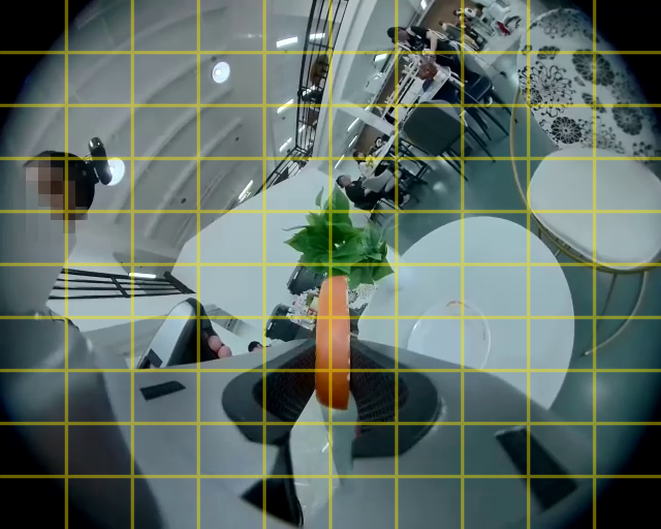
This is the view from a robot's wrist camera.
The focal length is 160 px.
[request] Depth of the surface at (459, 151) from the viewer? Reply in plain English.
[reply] Looking through the camera, the surface at (459, 151) is about 1.25 m away.
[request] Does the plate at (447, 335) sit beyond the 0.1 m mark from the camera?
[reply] yes
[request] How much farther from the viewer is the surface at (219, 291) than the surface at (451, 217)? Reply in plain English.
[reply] Seen from the camera, the surface at (219, 291) lies further off than the surface at (451, 217) by about 1.45 m.
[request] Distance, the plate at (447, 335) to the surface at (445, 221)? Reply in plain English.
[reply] The plate at (447, 335) and the surface at (445, 221) are 1.56 m apart.
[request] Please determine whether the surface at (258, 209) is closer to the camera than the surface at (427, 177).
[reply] no
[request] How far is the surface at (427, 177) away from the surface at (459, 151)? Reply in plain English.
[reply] The distance of the surface at (427, 177) from the surface at (459, 151) is about 0.77 m.
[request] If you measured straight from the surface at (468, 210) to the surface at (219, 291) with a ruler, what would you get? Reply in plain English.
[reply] The actual distance between the surface at (468, 210) and the surface at (219, 291) is close to 4.00 m.
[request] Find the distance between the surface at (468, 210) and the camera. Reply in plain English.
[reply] The camera's distance to the surface at (468, 210) comes out to 1.10 m.
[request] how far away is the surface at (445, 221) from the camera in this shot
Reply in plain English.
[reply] Along the camera's viewing axis, the surface at (445, 221) is 1.34 m out.
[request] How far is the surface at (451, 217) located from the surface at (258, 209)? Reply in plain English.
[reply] The straight-line distance between the surface at (451, 217) and the surface at (258, 209) is 3.38 m.
